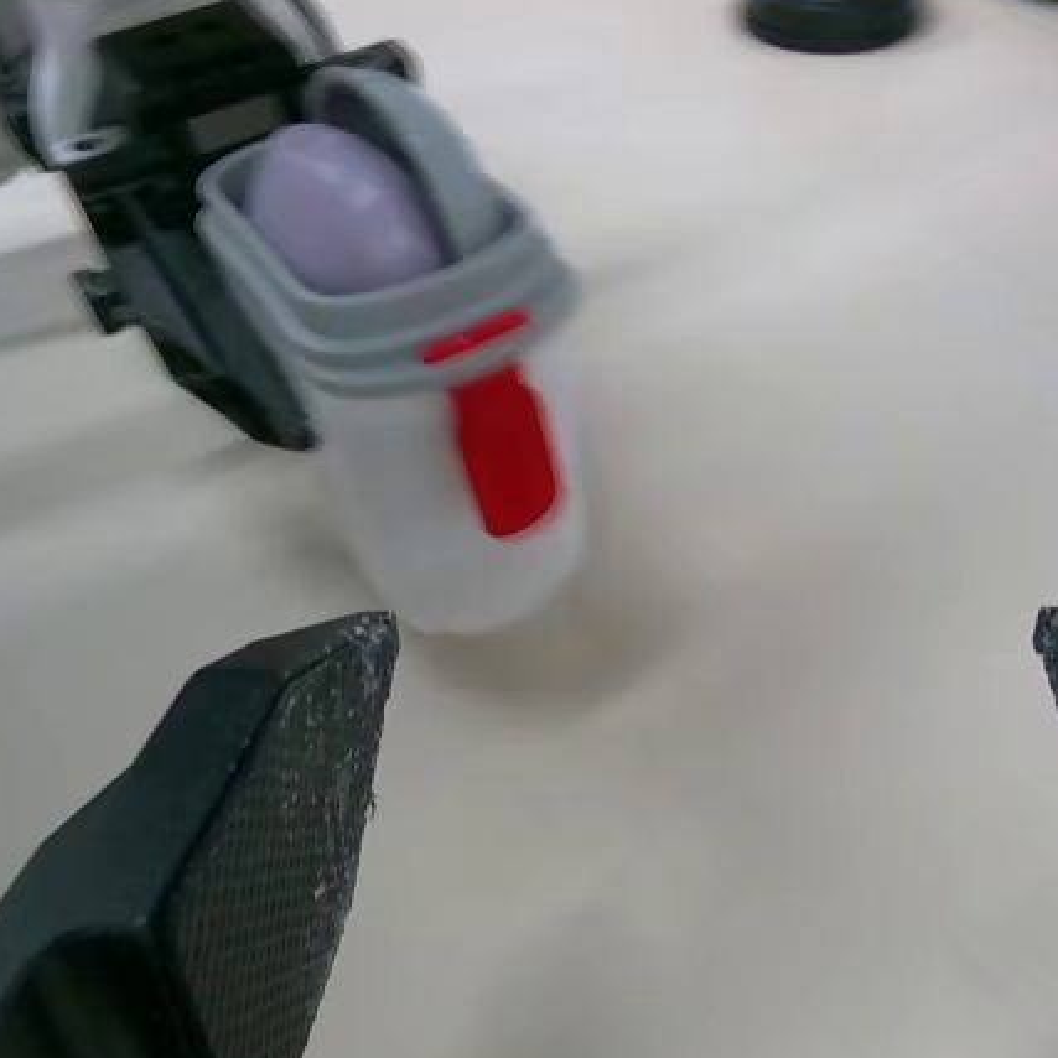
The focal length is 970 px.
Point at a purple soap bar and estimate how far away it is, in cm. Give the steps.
Position in the image: (333, 204)
Edge pixels: (285, 260), (397, 167)
Size in pixels = √((397 - 285)² + (260 - 167)²) = 146 px
Physical size ≈ 2.4 cm
Depth = focal length × physical size / size in pixels = 970 × 2.4 / 146 = 15.9 cm
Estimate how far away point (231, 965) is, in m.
0.063
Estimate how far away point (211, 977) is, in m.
0.061
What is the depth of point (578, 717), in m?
0.193
